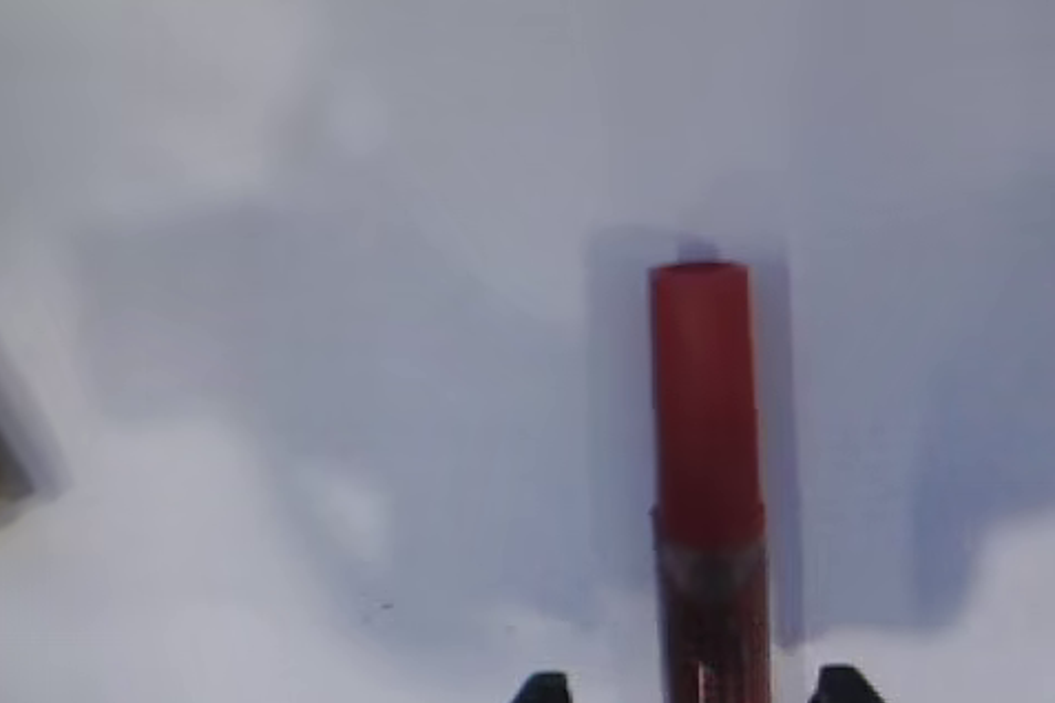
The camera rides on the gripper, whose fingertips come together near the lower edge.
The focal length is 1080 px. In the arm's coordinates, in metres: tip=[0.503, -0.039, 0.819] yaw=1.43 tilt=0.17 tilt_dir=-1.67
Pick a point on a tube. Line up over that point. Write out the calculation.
Tube: pixel (708, 427)
Going straight down, the gripper lands at: (700, 627)
Gap right in the image: about 0.000 m
Gap up in the image: about 0.025 m
Image right, in the arm's axes = (cos(yaw), sin(yaw)) = (cos(1.43), sin(1.43)) = (0.140, 0.990)
Image up, in the arm's axes = (-sin(yaw), cos(yaw)) = (-0.990, 0.140)
Move = gap right * image right + gap up * image up = 0.000 * (0.140, 0.990) + 0.025 * (-0.990, 0.140) = (-0.025, 0.004) m
Target = tip + move = (0.503, -0.039) + (-0.025, 0.004) = (0.478, -0.035) m
Length of the move = sqrt((-0.025)^2 + 0.004^2) = 0.025 m
Lined up to begin with (within 0.02 m)? 0.025 >= 0.02, so no
